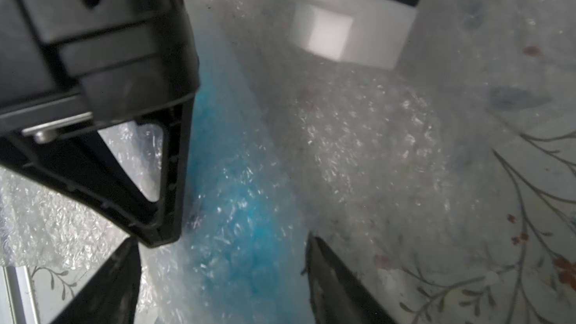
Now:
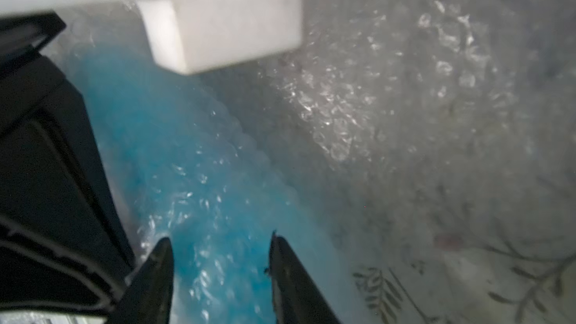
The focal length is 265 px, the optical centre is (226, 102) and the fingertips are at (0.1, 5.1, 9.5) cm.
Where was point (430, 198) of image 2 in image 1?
[379, 226]
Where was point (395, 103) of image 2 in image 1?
[375, 152]
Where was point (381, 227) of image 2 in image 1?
[340, 240]
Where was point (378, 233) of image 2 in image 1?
[337, 245]
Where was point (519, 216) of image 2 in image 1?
[429, 251]
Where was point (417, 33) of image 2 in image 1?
[399, 110]
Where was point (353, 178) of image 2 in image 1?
[332, 197]
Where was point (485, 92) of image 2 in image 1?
[430, 163]
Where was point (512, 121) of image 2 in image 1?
[440, 186]
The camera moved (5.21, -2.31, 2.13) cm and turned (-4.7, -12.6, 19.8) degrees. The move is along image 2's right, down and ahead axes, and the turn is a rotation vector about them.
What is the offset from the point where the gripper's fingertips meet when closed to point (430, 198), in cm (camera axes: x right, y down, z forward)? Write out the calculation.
Match in image 1: (379, 226)
Lens distortion: small
Without the rotation = (379, 226) rotated by (4.7, 12.6, -19.8) degrees = (500, 143)
Shift in x = 500 − 430 = 70 px
Pixels from centre = 500 − 226 = 274 px
Depth = (focal length × move right − pixels from centre × move ahead) / shift = (265 × 5.21 − 274 × 2.13) / 70 = (1380.65 − 583.62) / 70 = 797.03 / 70 = 11.4 cm
Right of the camera ≈ 8.8 cm
Down from the camera ≈ 3.9 cm
Offset = (right, down, depth) − fingertips = (8.8, 3.9, 11.4) − (0.1, 5.1, 9.5) = (8.7, -1.2, 1.9) cm
Between the fingers? no
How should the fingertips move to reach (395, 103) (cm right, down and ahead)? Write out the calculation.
Match in image 1: (375, 152)
Lens distortion: small
Without the rotation = (375, 152) rotated by (4.7, 12.6, -19.8) degrees = (468, 64)
Shift in x = 468 − 395 = 73 px
Pixels from centre = 468 − 226 = 242 px
Depth = (focal length × move right − pixels from centre × move ahead) / shift = (265 × 5.21 − 242 × 2.13) / 73 = (1380.65 − 515.46) / 73 = 865.19 / 73 = 11.9 cm
Right of the camera = (x − centre x) × depth / focal length = (395 − 226) × 11.9 / 265 = 7.6 cm
Down from the camera = (y − centre y) × depth / focal length = (103 − 102) × 11.9 / 265 = 0.0 cm
Offset = (right, down, depth) − fingertips = (7.6, 0.0, 11.9) − (0.1, 5.1, 9.5) = (7.5, -5.1, 2.4) cm
Between the fingers? no
